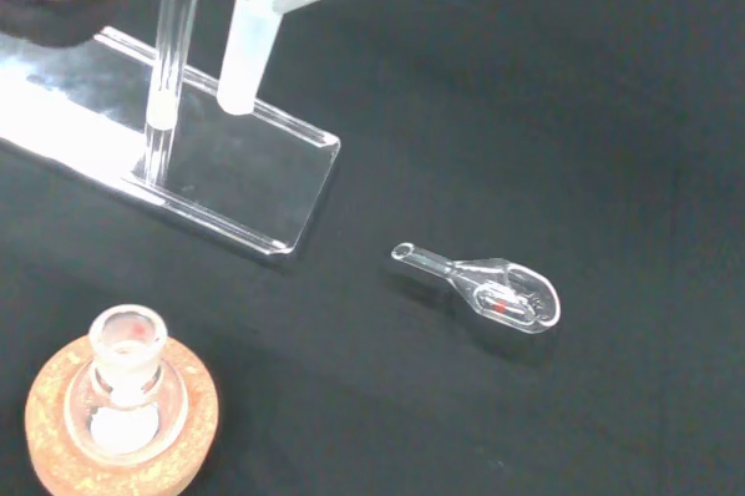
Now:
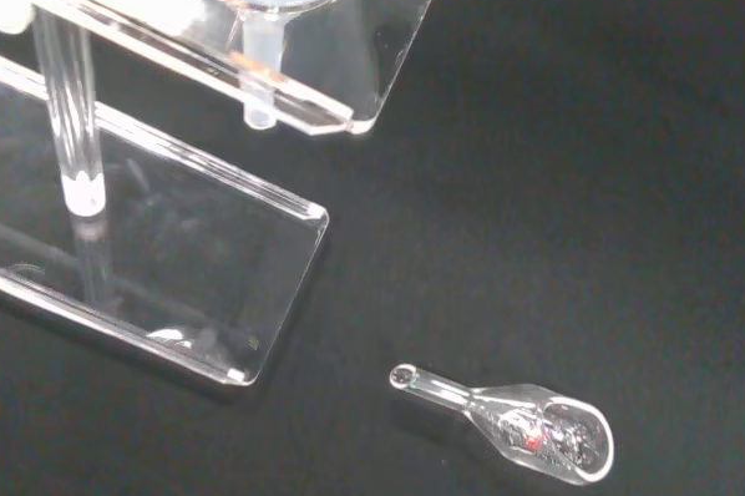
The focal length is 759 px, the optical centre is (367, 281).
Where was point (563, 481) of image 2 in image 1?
[523, 332]
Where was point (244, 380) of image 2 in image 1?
[285, 248]
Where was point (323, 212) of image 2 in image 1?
[335, 140]
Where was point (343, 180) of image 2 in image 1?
[348, 119]
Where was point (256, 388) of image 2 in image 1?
[293, 258]
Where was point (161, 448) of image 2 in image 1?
[225, 292]
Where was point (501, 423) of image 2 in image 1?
[475, 285]
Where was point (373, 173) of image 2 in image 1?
[370, 117]
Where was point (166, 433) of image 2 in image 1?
[228, 282]
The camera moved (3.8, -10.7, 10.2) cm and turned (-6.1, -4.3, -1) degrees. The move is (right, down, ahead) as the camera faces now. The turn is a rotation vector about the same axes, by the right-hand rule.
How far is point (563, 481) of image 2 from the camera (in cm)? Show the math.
Same point in image 1: (523, 332)
Lens distortion: small
With the camera's turn undone = (523, 332) rotated by (6.1, 4.3, 1) degrees = (583, 255)
Disparity in y = 255 − 481 = -226 px
Pixels from centre = 255 − 281 = -26 px
Depth = (focal length × move down − pixels from centre × move ahead) ÷ disparity = (759 × (-10.7) − (-26) × 10.2) ÷ (-226) = (-8121.3 − (-265.2)) ÷ (-226) = -7856.1 ÷ (-226) = 34.8 cm
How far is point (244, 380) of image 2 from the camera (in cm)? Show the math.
Same point in image 1: (285, 248)
Lens distortion: small
With the camera's turn undone = (285, 248) rotated by (6.1, 4.3, 1) degrees = (343, 166)
Disparity in y = 166 − 380 = -214 px
Pixels from centre = 166 − 281 = -115 px
Depth = (focal length × move down − pixels from centre × move ahead) ÷ disparity = (759 × (-10.7) − (-115) × 10.2) ÷ (-214) = (-8121.3 − (-1173)) ÷ (-214) = -6948.3 ÷ (-214) = 32.5 cm
